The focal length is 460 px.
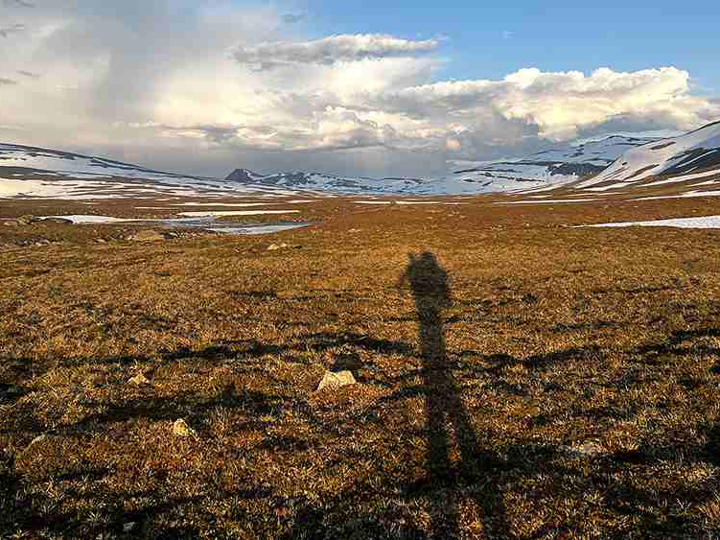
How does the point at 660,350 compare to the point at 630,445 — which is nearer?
the point at 630,445

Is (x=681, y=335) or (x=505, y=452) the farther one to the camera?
(x=681, y=335)

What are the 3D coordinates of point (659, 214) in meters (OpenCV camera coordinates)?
(47.33, -8.83, 77.55)

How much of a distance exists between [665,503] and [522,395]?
4647 mm

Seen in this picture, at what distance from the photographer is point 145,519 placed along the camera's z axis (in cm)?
779

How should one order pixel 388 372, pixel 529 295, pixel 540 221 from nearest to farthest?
pixel 388 372 → pixel 529 295 → pixel 540 221

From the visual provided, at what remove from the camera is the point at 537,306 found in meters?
22.1

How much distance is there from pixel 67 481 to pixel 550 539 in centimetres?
869

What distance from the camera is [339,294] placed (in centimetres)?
2580

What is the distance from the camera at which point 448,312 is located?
22.0 metres

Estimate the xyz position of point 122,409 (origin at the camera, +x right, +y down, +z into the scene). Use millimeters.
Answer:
(-6340, 3706, 11926)

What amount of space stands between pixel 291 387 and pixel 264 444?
314 cm

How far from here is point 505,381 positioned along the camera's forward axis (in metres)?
13.5

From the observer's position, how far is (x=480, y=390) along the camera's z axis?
12.8 m

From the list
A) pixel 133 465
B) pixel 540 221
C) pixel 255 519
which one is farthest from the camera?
pixel 540 221

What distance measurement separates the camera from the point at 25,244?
57.5 meters

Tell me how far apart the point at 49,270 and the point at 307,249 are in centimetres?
2211

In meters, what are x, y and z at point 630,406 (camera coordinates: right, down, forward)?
(6.39, 3.24, 11.53)

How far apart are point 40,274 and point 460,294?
1141 inches

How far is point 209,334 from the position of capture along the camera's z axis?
18.4 metres

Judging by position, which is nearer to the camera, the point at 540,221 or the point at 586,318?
the point at 586,318

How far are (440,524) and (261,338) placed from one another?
38.3 feet

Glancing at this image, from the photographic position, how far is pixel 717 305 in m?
20.6
